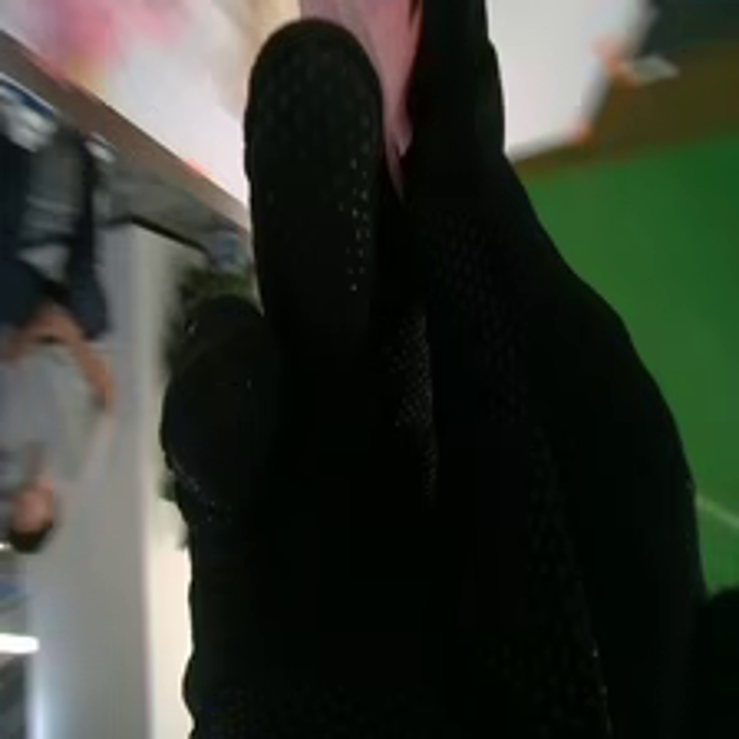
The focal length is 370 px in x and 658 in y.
(1) Check whether the distance from the camera to the spot at pixel (x=100, y=697) exceeds 6 metres. Return a boolean.
Solution: False
(2) Check whether the distance from the camera to the spot at pixel (x=37, y=701) exceeds 5 metres. Return a boolean.
Solution: False
(3) Check whether the distance from the camera to the spot at pixel (x=41, y=677) exceeds 4.5 metres. Return a boolean.
Solution: False
(4) Check whether the distance from the camera to the spot at pixel (x=67, y=381) exceeds 1 metre. Return a boolean.
Solution: True
(5) Check whether the distance from the camera to the spot at pixel (x=44, y=357) exceeds 1 metre. Return a boolean.
Solution: True
